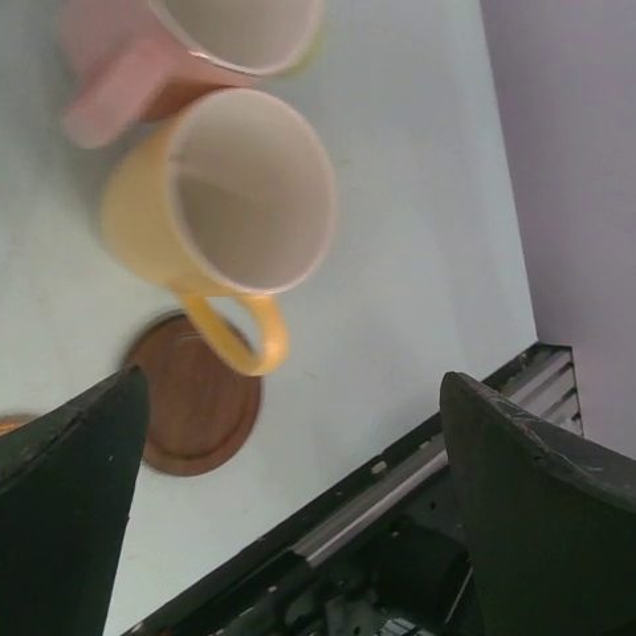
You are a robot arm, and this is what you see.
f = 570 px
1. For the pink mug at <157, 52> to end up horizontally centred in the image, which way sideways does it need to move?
Right
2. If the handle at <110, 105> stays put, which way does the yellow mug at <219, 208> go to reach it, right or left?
Left
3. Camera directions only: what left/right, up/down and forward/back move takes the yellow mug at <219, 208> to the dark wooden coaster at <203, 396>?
Left by 12 millimeters / down by 100 millimeters / forward by 25 millimeters
